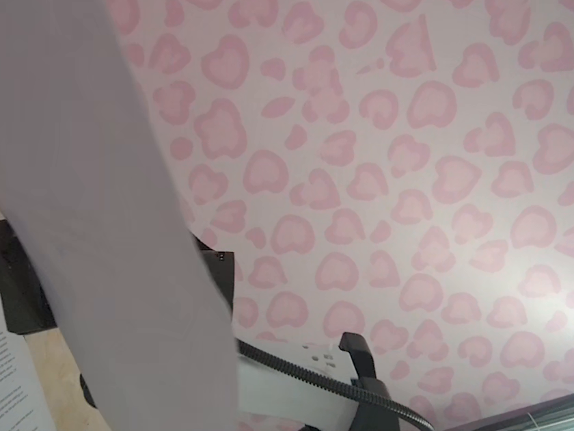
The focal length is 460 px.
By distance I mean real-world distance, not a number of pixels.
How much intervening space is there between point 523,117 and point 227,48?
452 mm

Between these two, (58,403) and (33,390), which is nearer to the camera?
(33,390)

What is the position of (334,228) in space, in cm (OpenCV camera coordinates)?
(6.9, 2.0, 77.8)

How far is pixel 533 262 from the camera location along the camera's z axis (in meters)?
0.826

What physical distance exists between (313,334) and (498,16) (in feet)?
1.749

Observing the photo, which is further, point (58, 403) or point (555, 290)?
point (555, 290)

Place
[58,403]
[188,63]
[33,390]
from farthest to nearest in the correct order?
1. [188,63]
2. [58,403]
3. [33,390]

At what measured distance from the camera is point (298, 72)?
70.3 cm

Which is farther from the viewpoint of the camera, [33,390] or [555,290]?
[555,290]

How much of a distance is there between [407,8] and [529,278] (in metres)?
0.454

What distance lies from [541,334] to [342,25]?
23.17 inches

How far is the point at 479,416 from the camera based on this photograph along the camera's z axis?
89.5 centimetres

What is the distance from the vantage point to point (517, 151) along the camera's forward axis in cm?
77.4

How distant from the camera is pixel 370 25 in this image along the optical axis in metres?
0.696

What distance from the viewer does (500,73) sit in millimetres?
738

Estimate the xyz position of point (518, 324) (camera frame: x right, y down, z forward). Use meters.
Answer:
(0.380, 0.174, 0.853)

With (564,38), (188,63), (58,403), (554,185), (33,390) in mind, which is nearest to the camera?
(33,390)

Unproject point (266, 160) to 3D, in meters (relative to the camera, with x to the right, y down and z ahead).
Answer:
(-0.040, -0.081, 0.735)

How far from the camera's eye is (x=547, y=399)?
2.935ft

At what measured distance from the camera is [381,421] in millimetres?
388

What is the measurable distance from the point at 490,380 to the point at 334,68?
0.578m

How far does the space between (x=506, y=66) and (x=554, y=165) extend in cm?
16.8

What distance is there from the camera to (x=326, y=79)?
710mm
